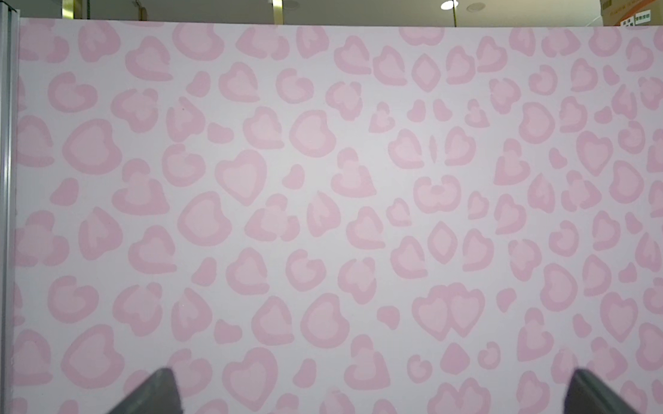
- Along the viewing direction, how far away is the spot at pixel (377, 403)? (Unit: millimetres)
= 616
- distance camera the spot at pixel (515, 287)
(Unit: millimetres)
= 648
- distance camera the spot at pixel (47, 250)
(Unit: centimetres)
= 56.7
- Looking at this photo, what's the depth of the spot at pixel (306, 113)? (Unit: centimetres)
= 61.6
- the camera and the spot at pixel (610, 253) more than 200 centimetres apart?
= No.
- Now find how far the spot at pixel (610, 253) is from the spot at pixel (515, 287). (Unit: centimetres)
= 18.9
